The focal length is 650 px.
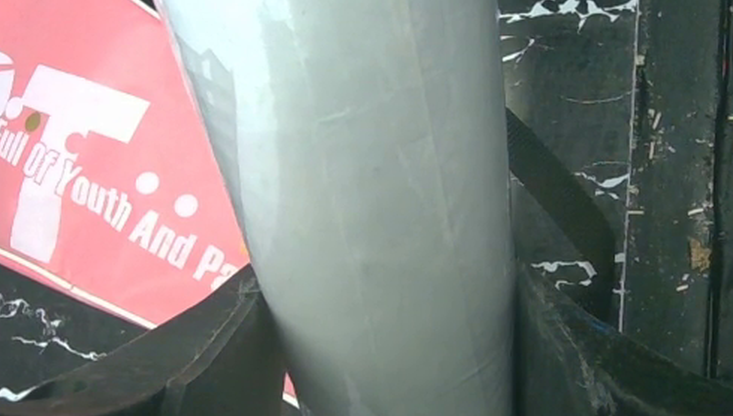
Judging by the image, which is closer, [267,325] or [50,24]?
[267,325]

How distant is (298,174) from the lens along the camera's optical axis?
9.5cm

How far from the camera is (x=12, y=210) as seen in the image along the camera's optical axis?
1.198 ft

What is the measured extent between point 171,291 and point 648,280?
8.72 inches

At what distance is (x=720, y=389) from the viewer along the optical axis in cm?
7.3

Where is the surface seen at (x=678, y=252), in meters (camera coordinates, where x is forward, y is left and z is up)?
(0.265, -0.132, -0.019)

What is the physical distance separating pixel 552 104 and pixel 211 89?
0.725 feet

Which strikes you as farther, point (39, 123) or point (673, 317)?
point (39, 123)

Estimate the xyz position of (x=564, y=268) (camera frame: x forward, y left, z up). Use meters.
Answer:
(0.275, -0.086, -0.026)

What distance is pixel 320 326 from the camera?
10.8 centimetres

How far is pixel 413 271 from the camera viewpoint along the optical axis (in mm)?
102

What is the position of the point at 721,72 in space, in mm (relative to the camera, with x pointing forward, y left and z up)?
(266, -152, 58)

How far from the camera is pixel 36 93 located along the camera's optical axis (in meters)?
0.372

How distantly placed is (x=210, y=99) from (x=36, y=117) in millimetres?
318

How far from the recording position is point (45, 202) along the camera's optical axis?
1.170ft

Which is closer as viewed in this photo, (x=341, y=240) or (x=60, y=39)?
(x=341, y=240)

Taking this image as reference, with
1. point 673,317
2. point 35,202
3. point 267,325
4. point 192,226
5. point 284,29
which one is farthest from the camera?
point 35,202

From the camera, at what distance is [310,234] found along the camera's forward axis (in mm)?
99

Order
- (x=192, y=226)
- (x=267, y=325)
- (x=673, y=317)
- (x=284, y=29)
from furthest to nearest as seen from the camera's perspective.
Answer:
(x=192, y=226)
(x=673, y=317)
(x=267, y=325)
(x=284, y=29)

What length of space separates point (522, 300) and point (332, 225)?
4.7 centimetres

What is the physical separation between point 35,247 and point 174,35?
306mm

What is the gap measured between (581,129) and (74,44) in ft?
0.914

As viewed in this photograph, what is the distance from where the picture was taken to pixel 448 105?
94mm
